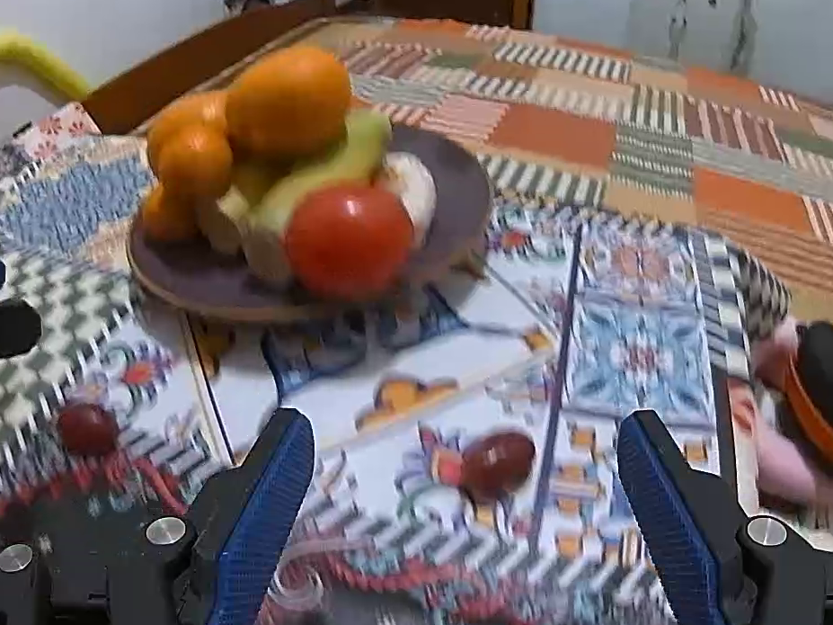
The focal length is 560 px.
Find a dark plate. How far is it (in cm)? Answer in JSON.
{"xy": [206, 282], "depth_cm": 24.2}
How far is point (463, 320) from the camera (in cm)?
24.8
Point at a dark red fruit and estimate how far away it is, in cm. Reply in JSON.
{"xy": [85, 428], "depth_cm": 17.2}
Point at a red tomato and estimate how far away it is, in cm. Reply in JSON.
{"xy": [350, 234], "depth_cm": 19.8}
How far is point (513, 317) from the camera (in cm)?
25.0
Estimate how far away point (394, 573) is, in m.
0.158
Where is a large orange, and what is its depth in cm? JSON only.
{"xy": [290, 100], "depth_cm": 23.3}
